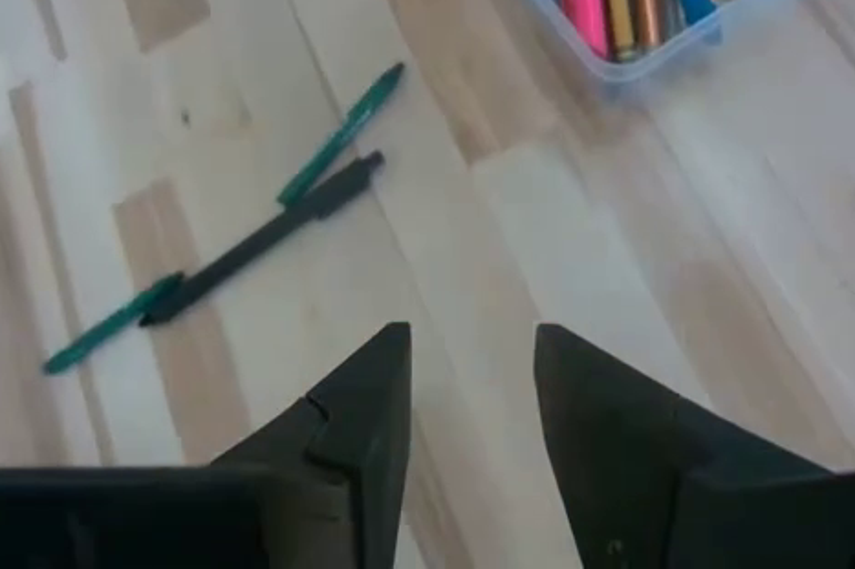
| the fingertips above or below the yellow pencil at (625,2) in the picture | below |
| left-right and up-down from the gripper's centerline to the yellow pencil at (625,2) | right by 7.5 centimeters, then up by 6.3 centimeters |
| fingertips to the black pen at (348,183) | 18.3 centimeters |
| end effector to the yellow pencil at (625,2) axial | 17.0 centimeters |
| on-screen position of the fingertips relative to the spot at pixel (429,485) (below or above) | above |
